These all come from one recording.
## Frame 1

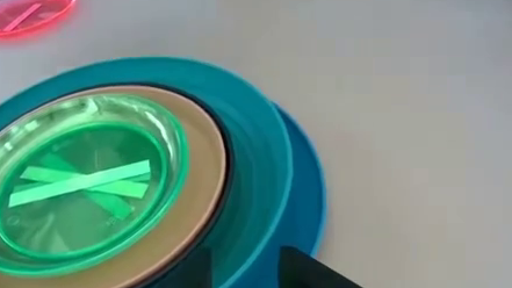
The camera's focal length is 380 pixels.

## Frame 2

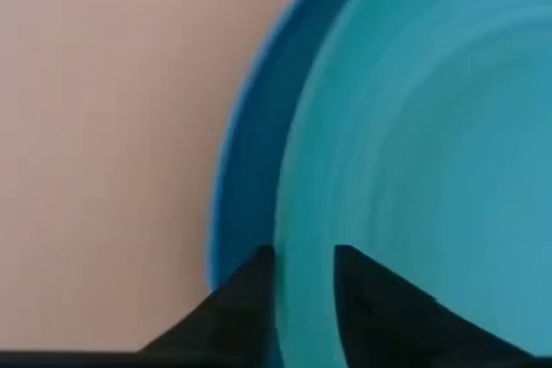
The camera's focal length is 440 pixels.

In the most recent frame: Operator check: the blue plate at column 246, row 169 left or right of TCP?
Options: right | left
left
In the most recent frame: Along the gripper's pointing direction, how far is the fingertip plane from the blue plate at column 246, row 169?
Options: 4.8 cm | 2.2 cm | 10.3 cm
2.2 cm
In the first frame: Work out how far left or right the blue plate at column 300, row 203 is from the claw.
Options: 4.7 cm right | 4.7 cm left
4.7 cm right
